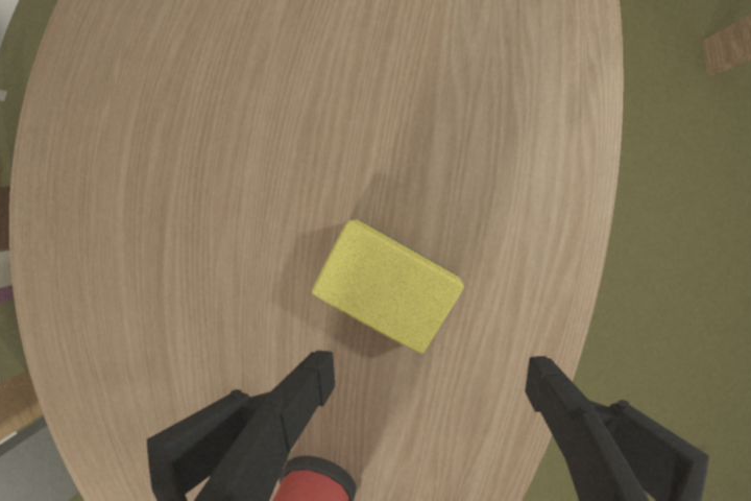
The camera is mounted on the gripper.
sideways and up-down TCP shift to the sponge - 0.033m left; 0.024m up
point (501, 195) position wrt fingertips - 0.058m right; 0.093m up; 0.135m forward
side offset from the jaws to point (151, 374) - 0.350m left
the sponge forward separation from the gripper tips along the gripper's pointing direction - 0.097m
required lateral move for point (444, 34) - Right
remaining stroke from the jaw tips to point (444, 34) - 0.130m
